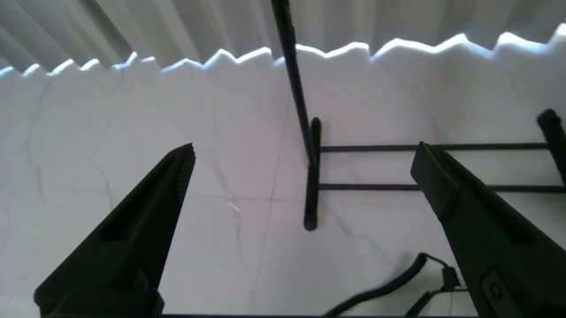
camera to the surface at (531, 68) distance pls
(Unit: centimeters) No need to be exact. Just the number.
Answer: 99
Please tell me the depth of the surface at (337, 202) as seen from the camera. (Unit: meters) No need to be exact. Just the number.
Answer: 0.87
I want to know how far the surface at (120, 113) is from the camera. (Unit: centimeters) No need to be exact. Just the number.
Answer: 125
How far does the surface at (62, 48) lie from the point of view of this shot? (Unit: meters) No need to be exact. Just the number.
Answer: 1.40
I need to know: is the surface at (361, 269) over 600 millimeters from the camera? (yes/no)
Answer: yes
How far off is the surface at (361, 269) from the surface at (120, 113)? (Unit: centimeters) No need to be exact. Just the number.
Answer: 114
